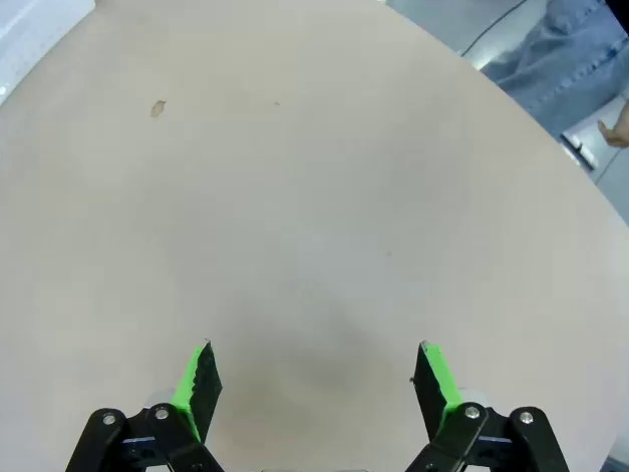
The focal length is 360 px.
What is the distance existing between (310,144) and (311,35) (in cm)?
11.4

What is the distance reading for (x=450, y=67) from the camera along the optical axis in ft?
1.033

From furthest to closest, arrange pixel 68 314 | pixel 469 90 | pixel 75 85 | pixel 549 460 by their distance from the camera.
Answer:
pixel 469 90 → pixel 75 85 → pixel 68 314 → pixel 549 460

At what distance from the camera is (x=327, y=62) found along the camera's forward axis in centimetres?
29.4

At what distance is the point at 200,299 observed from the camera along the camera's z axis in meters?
0.241

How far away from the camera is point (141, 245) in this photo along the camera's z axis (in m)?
0.243

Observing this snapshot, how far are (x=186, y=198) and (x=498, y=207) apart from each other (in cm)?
25.7

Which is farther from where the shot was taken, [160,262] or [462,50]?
[462,50]

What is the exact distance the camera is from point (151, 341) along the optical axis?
23.0 centimetres

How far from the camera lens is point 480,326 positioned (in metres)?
0.268

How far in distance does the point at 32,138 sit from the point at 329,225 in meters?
0.272

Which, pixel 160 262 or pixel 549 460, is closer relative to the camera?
pixel 549 460

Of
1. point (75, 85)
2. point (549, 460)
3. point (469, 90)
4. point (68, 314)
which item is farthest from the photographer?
point (469, 90)

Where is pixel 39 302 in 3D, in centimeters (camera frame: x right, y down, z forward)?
(-21.1, 4.9, 22.0)

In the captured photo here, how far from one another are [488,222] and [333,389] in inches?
7.30

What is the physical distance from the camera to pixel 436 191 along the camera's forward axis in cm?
28.4

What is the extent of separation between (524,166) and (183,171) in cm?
30.3

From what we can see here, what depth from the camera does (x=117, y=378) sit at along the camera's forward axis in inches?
8.67

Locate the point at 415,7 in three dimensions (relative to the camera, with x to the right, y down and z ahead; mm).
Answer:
(471, -1068, 1425)

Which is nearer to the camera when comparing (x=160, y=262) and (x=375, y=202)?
(x=160, y=262)

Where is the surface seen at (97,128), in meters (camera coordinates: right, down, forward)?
(-0.178, -0.090, 0.255)

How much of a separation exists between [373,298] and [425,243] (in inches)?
2.39

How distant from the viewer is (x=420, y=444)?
0.242m
